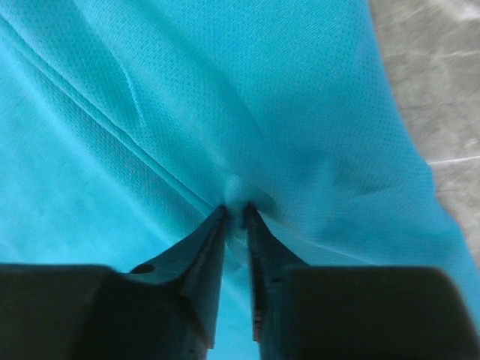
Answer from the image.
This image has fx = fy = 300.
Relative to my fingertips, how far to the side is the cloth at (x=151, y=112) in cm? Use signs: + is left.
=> +3.3
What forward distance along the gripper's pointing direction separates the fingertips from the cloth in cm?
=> 1.5
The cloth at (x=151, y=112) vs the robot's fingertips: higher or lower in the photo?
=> higher
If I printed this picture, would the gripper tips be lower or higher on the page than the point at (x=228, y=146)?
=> lower
